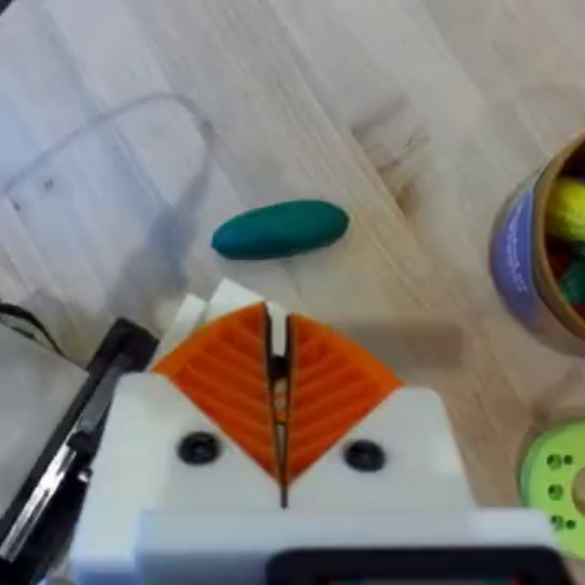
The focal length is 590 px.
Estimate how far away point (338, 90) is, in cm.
41.9
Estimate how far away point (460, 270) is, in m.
0.41
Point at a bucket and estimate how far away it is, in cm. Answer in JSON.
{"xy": [525, 257], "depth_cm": 33.1}
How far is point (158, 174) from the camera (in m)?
0.41
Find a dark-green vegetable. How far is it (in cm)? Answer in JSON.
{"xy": [281, 228], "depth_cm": 37.9}
